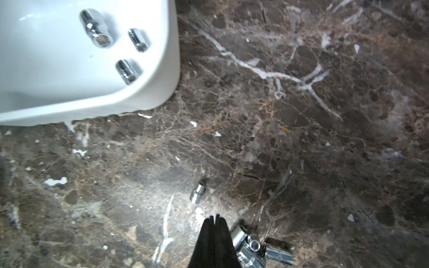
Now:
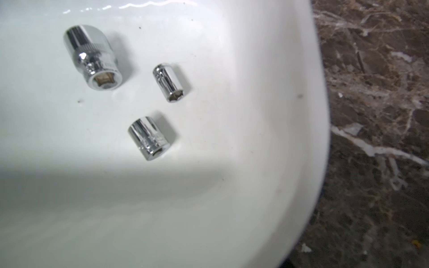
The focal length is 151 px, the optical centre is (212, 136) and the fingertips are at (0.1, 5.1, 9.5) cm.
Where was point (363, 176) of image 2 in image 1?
[257, 91]
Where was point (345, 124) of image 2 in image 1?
[248, 59]
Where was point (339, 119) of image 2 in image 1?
[244, 56]
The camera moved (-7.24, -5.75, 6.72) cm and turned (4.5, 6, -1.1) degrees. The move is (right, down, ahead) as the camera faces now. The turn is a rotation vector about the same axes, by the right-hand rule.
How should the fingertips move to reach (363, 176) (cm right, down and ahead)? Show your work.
In image 1: (257, 91)
Lens distortion: small
With the camera's turn undone = (257, 91) rotated by (-4.5, -6, 1.1) degrees = (240, 105)
Disparity in x = 240 - 363 = -123 px
Pixels from centre = 240 - 212 = 28 px
Depth = (focal length * move right - pixels from centre * move ahead) / disparity = (151 * (-7.24) - 28 * 6.72) / (-123) = (-1093.24 - 188.16) / (-123) = -1281.4 / (-123) = 10.4 cm
Right of the camera: about 10.4 cm
Down from the camera: about 2.5 cm
Offset = (right, down, depth) - fingertips = (10.4, 2.5, 10.4) - (0.1, 5.1, 9.5) = (10.3, -2.6, 0.9) cm
Between the fingers? no
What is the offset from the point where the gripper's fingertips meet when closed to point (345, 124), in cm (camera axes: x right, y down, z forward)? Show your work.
In image 1: (248, 59)
Lens distortion: small
With the camera's turn undone = (248, 59) rotated by (-4.5, -6, 1.1) degrees = (232, 75)
Disparity in x = 232 - 345 = -113 px
Pixels from centre = 232 - 212 = 20 px
Depth = (focal length * move right - pixels from centre * move ahead) / disparity = (151 * (-7.24) - 20 * 6.72) / (-113) = (-1093.24 - 134.4) / (-113) = -1227.64 / (-113) = 10.9 cm
Right of the camera = (x - centre x) * depth / focal length = (345 - 212) * 10.9 / 151 = 9.6 cm
Down from the camera = (y - centre y) * depth / focal length = (124 - 136) * 10.9 / 151 = -0.9 cm
Offset = (right, down, depth) - fingertips = (9.6, -0.9, 10.9) - (0.1, 5.1, 9.5) = (9.5, -6.0, 1.4) cm
Between the fingers? no
